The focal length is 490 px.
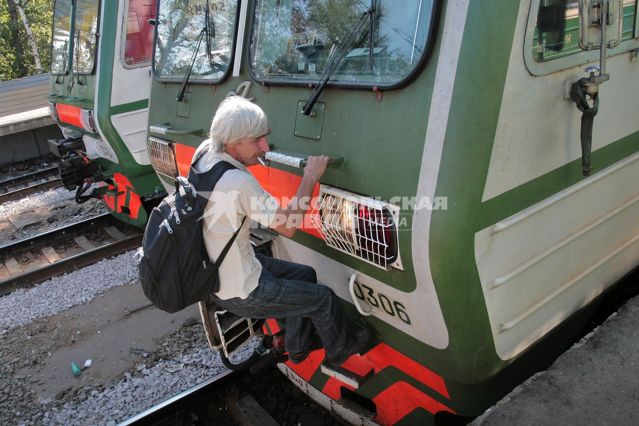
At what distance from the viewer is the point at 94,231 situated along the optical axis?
658 centimetres

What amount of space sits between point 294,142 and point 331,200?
1.30 feet

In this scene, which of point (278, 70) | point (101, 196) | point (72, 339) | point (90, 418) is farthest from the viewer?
point (101, 196)

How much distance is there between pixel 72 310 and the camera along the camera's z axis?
4688 mm

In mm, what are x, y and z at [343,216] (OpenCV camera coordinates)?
(94, 12, 1905)

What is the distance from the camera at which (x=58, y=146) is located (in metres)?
6.72

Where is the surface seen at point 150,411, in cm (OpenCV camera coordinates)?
(-103, 121, 302)

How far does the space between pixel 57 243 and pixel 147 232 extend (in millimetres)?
4931

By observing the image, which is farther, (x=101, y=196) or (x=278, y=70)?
(x=101, y=196)

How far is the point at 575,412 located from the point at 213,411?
2.19 meters

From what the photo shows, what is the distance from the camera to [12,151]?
10.4 m

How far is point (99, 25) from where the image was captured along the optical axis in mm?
5566

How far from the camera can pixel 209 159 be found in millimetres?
2051

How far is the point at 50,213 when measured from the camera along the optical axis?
7.29 m

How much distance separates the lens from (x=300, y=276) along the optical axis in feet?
7.85

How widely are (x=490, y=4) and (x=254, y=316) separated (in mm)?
1600

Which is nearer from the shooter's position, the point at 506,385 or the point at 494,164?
the point at 494,164

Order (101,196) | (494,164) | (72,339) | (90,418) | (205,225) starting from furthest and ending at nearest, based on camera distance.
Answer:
(101,196)
(72,339)
(90,418)
(205,225)
(494,164)

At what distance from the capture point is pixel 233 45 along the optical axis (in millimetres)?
2645

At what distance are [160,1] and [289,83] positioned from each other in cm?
174

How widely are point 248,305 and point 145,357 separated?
208cm

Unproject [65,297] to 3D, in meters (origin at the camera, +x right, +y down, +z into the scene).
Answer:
(-2.52, 0.83, 4.89)

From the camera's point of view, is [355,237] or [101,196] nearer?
[355,237]
